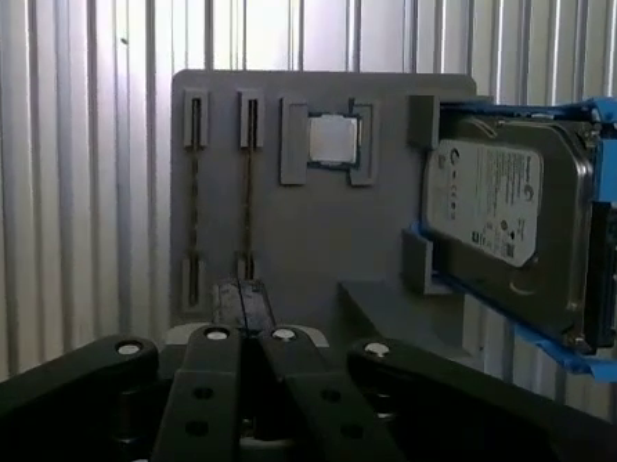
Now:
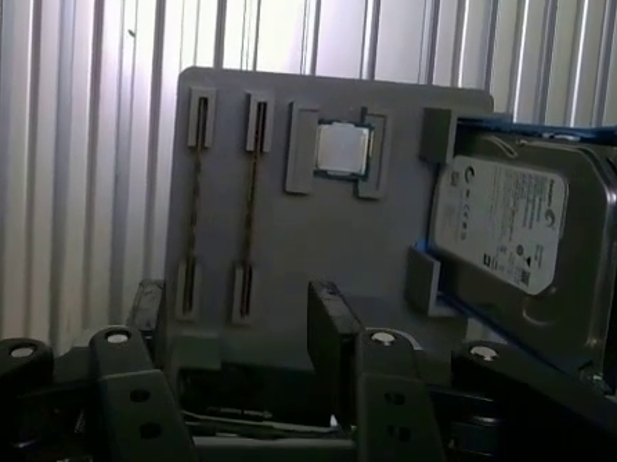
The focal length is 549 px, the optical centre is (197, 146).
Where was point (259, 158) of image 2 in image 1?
[253, 153]
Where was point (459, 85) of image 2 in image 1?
[442, 69]
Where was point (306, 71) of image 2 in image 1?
[294, 67]
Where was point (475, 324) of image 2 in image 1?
[470, 299]
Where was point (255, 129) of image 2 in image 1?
[247, 126]
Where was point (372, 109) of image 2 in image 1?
[359, 100]
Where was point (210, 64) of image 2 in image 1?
[202, 66]
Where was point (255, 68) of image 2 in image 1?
[244, 67]
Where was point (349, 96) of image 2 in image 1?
[336, 88]
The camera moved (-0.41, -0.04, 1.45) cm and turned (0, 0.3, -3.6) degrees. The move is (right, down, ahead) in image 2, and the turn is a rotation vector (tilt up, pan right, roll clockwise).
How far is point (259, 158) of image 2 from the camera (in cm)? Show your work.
Same point in image 1: (253, 153)
Lens distortion: small
Without the rotation = (253, 153) rotated by (0, -0.3, 3.6) degrees = (250, 156)
Disparity in x = 250 - 259 = -9 px, too small to triangulate
Depth by eye ≈ 35.3 cm
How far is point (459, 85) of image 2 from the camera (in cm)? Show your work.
Same point in image 1: (442, 69)
Lens distortion: small
Without the rotation = (442, 69) rotated by (0, -0.3, 3.6) degrees = (443, 85)
Disparity in x = 443 - 459 = -16 px
Pixels from centre = 443 - 197 = 246 px
Depth = (focal length × move right - pixels from centre × move ahead) / disparity = (549 × (-0.41) - 246 × 1.45) / (-16) = (-225.09 - 356.7) / (-16) = -581.79 / (-16) = 36.4 cm
